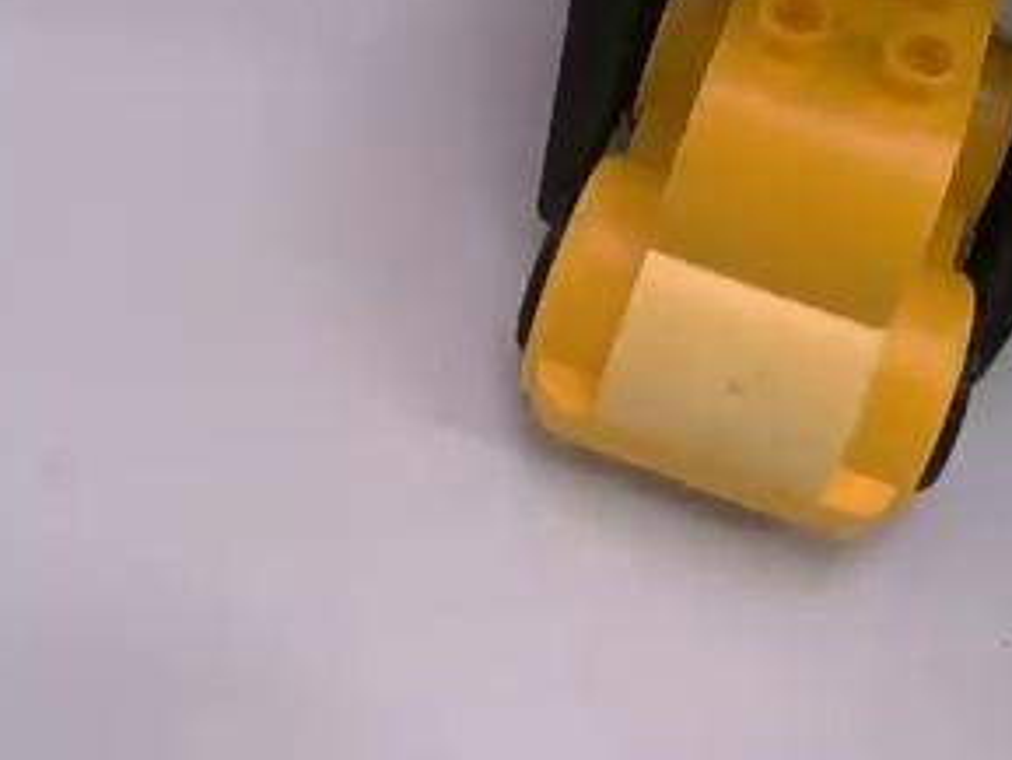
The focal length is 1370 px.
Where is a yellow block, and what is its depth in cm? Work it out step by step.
Position in the image: (754, 313)
Edge pixels: (633, 142), (956, 256)
Apparent size = √((956 - 633)² + (256 - 142)²) = 343 px
True size ≈ 4.6 cm
Distance from the camera = focal length · true size / apparent size = 1370 · 4.6 / 343 = 18.4 cm
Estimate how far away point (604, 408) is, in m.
0.180
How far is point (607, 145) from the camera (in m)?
0.201
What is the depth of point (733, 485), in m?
0.181
